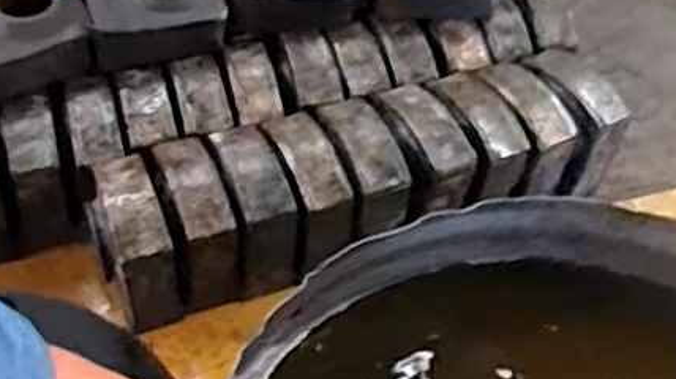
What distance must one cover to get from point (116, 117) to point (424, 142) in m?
0.406

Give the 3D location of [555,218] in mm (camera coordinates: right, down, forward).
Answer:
(191, 26, 806)

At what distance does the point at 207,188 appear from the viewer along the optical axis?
1103 mm

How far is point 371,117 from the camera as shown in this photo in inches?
47.26

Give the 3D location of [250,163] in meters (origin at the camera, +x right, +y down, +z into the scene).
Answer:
(-0.111, -0.033, 1.127)

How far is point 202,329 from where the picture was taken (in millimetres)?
1188

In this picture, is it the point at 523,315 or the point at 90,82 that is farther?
the point at 90,82

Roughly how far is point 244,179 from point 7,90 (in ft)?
1.073

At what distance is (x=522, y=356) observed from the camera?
78.0cm

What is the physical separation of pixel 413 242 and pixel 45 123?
0.601 m

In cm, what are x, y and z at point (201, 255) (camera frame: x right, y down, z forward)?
(-16.8, 8.0, 108.7)

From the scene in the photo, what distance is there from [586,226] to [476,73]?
1.717 ft

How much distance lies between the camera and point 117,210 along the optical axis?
1068mm

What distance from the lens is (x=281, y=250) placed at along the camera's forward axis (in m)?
1.142

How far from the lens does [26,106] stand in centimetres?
115.7

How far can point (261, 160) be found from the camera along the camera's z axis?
1132 millimetres

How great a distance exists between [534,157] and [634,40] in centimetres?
59.9

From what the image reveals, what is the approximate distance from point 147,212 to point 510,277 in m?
0.455

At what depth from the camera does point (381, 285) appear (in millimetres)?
809

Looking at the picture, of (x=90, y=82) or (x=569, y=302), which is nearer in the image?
(x=569, y=302)

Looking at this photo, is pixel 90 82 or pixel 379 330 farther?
pixel 90 82
